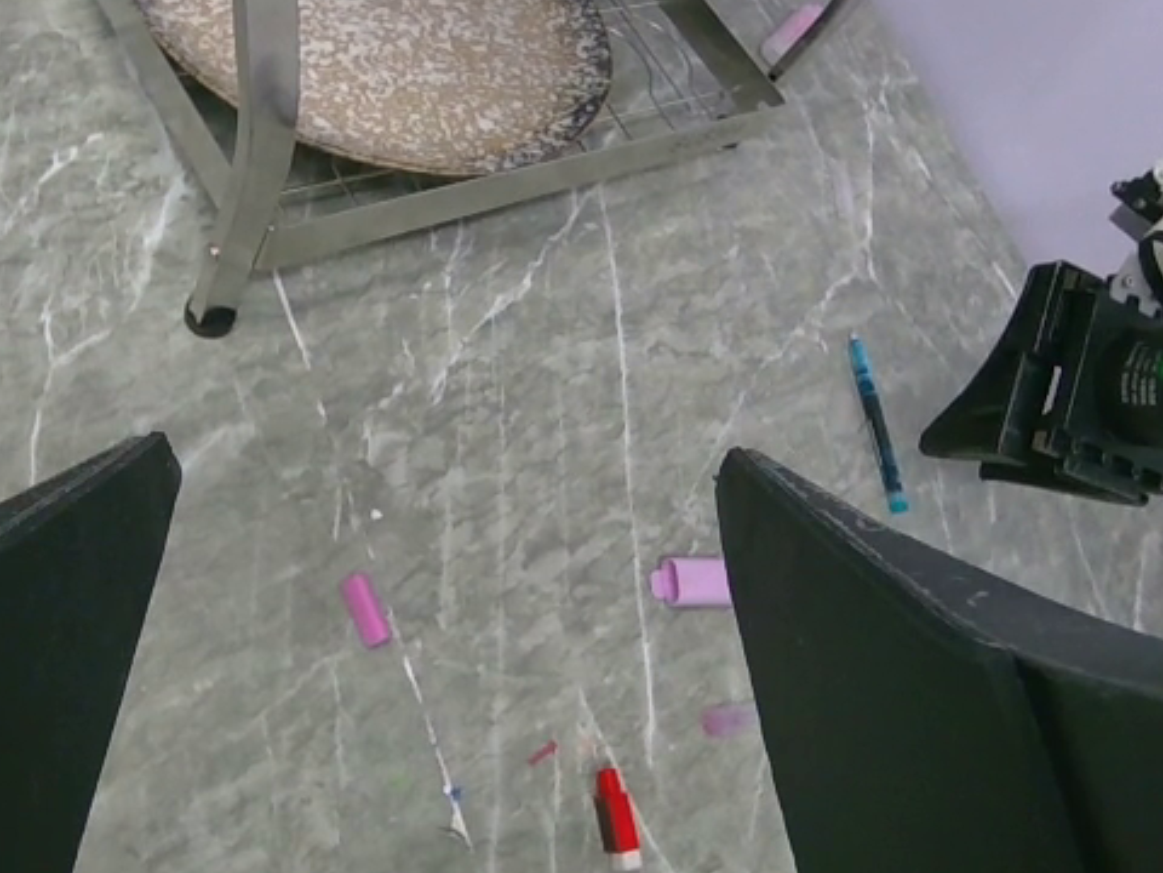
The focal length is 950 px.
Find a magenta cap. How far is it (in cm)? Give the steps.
Position in the image: (364, 602)
Edges: (350, 575), (380, 644)
Size in pixels = sqrt((380 - 350)^2 + (644 - 575)^2) = 75 px
Actual size: about 3.2 cm
Distance = focal length * actual size / size in pixels = 950 * 3.2 / 75 = 40.5 cm
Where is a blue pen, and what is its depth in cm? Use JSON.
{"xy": [858, 352], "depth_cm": 61.8}
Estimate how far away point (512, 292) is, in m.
0.527
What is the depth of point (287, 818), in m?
0.372
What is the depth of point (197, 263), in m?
0.457
